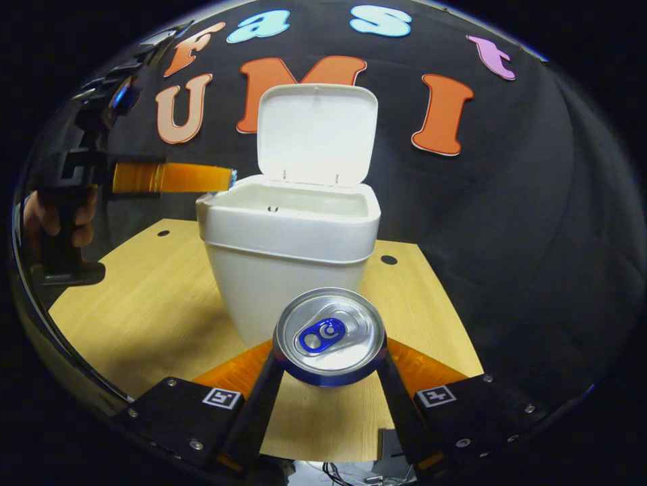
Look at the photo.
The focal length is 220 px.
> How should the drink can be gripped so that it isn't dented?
Gently, around its sides
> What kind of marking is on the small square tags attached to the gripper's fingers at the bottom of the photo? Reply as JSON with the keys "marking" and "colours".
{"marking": "square fiducial-style pattern", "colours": ["black", "white"]}
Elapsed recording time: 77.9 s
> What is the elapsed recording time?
77.9 s
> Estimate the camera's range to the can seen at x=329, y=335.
around 4.4 in
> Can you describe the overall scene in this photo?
A gripper holds a drink can in front of an open white bin standing on a light wooden table. Another gripper with orange fingers reaches in from the left, near the bin's rim. Behind them is a dark backdrop decorated with colourful letters.
